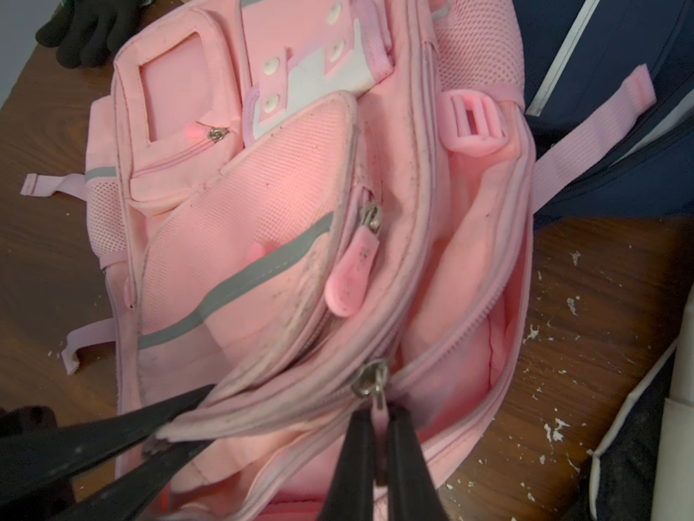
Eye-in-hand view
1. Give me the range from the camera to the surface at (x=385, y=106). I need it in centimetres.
about 12.1cm
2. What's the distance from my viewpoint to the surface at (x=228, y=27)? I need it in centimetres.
about 21.5cm
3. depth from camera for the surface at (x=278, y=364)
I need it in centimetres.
about 10.9cm
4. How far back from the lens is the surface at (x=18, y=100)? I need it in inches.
about 17.3in
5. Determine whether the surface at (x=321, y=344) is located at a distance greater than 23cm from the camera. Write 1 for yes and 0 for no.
0
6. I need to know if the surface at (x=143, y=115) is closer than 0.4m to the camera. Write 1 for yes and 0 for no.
1
